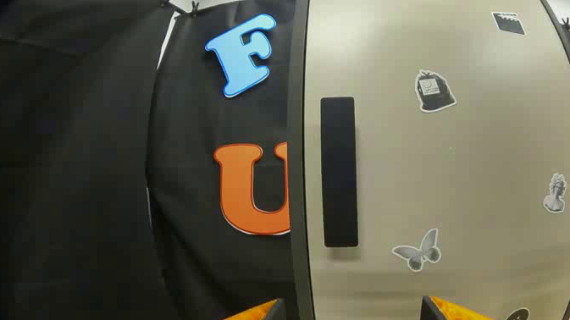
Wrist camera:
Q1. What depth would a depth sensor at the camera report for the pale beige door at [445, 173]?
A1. 22.0 cm

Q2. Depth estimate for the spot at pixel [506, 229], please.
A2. 19.7 cm

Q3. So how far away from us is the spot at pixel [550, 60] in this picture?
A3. 19.5 cm

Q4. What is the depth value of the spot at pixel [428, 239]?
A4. 21.7 cm

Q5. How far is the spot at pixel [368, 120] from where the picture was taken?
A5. 24.3 cm

